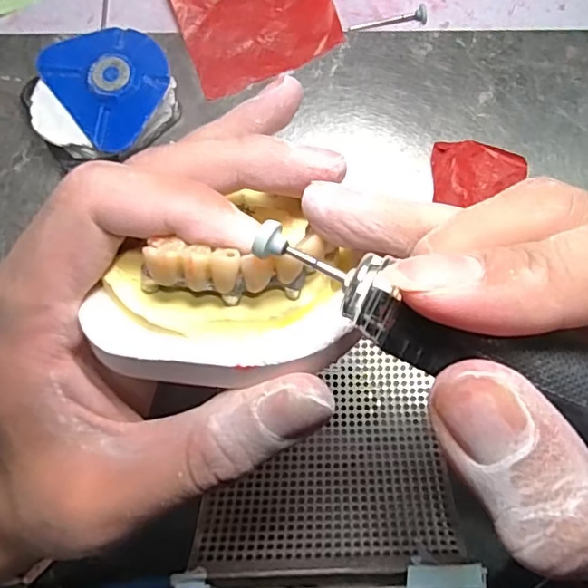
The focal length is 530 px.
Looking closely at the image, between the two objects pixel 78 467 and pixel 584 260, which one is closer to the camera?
pixel 584 260

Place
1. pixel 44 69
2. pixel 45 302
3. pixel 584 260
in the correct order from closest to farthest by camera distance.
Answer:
1. pixel 584 260
2. pixel 45 302
3. pixel 44 69

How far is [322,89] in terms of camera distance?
10.70 inches

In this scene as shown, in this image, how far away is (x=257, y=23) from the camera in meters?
0.276

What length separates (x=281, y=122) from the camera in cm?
16.5

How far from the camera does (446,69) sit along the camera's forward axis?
0.879ft

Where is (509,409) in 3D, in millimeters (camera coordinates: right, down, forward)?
(38, 20, 93)

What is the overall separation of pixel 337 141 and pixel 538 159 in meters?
0.106

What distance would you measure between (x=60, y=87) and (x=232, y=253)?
0.189m

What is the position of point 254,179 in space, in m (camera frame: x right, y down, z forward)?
(-0.010, -0.029, 0.134)

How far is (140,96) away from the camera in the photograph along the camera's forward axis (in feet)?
0.826

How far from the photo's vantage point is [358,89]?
271 millimetres

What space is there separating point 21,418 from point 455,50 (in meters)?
0.256

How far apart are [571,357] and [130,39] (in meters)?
0.247

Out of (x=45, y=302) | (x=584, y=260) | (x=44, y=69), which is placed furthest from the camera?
(x=44, y=69)

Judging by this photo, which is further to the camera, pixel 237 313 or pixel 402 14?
pixel 402 14

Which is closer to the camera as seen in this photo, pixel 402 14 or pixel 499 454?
pixel 499 454

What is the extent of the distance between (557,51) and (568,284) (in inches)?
9.43

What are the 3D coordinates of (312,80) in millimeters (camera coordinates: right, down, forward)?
(10, -115, 272)

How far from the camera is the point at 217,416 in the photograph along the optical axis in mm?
133

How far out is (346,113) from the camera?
27.0 cm

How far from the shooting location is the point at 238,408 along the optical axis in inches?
5.18

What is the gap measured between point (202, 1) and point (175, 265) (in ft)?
0.707
